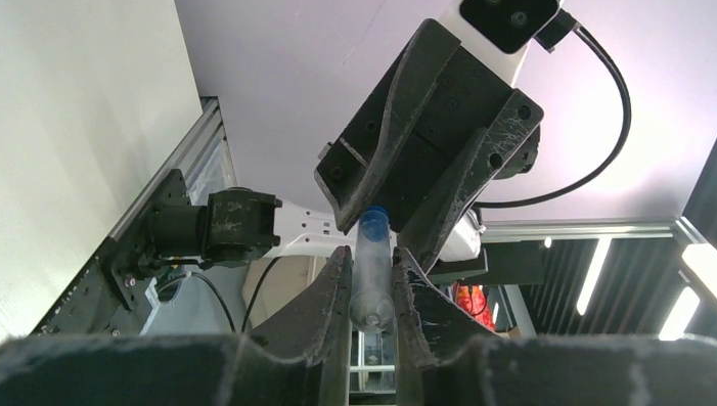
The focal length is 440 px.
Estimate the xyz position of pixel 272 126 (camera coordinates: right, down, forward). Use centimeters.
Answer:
(-15.5, -14.0, 80.5)

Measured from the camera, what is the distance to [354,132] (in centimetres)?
23.1

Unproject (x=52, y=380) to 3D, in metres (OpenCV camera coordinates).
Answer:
(-0.022, 0.013, 0.033)

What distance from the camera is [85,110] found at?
0.433m

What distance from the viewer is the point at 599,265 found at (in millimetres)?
3404

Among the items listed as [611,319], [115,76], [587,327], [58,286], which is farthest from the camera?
[587,327]

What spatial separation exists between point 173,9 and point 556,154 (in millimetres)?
697

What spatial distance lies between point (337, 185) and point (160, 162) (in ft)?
1.429

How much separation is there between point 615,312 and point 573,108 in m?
3.209

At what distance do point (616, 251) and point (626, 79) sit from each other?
2985 millimetres

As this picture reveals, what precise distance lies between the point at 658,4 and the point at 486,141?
26.35 inches

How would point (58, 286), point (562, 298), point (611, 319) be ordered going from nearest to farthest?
point (58, 286) < point (611, 319) < point (562, 298)

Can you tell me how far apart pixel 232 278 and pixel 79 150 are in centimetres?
46.1

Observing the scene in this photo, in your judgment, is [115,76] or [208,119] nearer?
[115,76]

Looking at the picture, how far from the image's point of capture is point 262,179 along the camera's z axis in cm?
87.5

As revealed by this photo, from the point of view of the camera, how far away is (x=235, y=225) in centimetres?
50.7

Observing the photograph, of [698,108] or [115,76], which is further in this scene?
[698,108]

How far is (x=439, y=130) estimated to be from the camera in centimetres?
23.3

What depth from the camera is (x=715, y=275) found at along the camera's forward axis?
74.8cm

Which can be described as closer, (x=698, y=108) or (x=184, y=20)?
(x=184, y=20)

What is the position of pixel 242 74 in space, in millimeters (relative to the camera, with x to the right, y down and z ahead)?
(-194, -218, 749)

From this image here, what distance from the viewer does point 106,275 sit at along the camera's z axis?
17.91 inches

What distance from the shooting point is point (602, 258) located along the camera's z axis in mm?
3370
